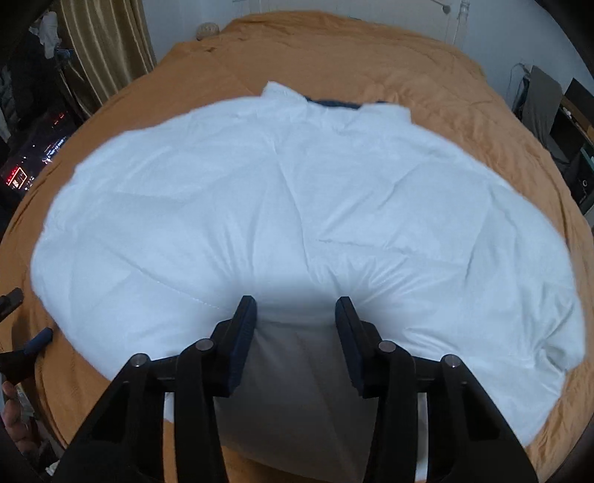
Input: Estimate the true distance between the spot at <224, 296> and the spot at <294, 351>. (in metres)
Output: 0.050 m
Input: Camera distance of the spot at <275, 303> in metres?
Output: 0.122 m
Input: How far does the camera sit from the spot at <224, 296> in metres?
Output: 0.124 m
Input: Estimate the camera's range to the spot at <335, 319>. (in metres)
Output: 0.115 m
